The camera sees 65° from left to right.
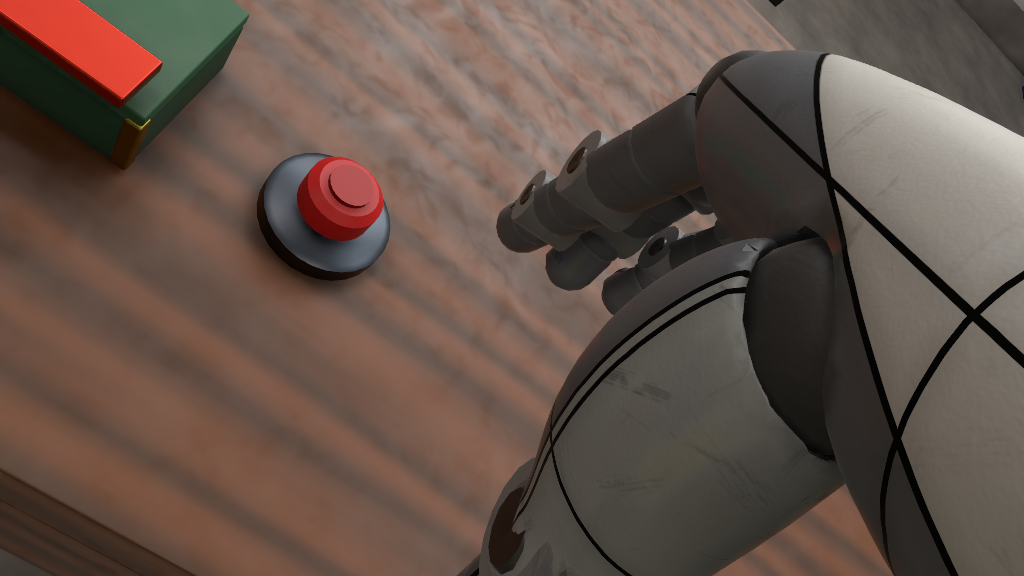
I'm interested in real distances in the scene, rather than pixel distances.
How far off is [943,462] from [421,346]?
54.4cm

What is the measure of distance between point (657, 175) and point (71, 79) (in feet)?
1.43

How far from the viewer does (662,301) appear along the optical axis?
92 mm

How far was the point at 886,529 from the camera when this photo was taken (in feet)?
0.22

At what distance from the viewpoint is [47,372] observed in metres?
0.45

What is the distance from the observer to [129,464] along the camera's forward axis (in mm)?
452

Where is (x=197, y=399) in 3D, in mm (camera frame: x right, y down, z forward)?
(-190, 67, 488)

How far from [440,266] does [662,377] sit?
1.813 ft

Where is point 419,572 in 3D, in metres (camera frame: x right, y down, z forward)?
(-0.060, 0.185, 0.525)

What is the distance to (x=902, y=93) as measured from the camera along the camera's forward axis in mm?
97

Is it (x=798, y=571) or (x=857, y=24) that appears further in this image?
(x=857, y=24)

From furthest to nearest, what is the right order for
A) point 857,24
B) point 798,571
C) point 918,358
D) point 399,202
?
point 857,24 → point 798,571 → point 399,202 → point 918,358

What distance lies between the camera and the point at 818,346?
0.263 feet

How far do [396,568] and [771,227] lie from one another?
0.47 meters

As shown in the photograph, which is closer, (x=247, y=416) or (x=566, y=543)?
(x=566, y=543)

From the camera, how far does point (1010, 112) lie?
458.0 cm

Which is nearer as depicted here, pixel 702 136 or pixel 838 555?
pixel 702 136

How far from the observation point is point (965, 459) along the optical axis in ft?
0.20

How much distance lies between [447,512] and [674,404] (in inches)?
19.33

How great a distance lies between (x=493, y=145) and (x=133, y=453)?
15.79 inches

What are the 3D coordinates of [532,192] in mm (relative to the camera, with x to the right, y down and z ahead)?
(5, -24, 204)

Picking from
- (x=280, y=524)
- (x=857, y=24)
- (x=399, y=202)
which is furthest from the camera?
(x=857, y=24)

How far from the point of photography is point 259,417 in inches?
19.88
